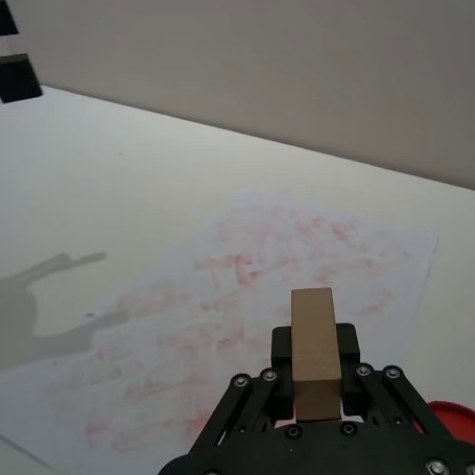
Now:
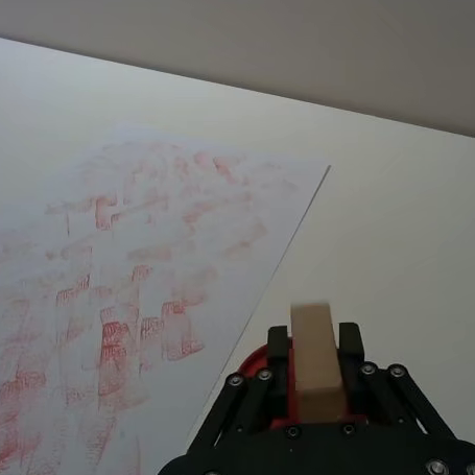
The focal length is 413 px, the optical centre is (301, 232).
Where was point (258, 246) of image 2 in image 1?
[386, 311]
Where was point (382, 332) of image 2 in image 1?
out of view
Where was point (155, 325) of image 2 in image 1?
hidden
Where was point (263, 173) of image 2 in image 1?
[379, 241]
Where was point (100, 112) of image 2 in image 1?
[224, 176]
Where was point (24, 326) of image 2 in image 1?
[195, 370]
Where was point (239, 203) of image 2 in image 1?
[362, 268]
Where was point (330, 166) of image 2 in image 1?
[439, 237]
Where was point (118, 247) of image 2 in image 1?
[262, 304]
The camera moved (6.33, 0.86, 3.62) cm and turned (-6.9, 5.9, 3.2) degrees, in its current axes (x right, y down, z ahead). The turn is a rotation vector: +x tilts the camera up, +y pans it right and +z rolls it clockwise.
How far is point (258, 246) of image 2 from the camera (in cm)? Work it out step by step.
In image 1: (386, 311)
Lens distortion: small
Without the rotation = (386, 311) rotated by (6.9, -5.9, -3.2) degrees = (344, 256)
Parallax in x = 344 - 258 = 86 px
Pixels from centre = 344 - 301 = 43 px
Depth = (focal length · move right - pixels from centre · move ahead) / parallax = (413 · 6.33 - 43 · 3.62) / 86 = (2614.29 - 155.66) / 86 = 2458.63 / 86 = 28.6 cm
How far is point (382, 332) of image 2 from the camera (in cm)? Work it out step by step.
In image 1: out of view, so can't triangulate
Estimated depth ≈ 23.4 cm
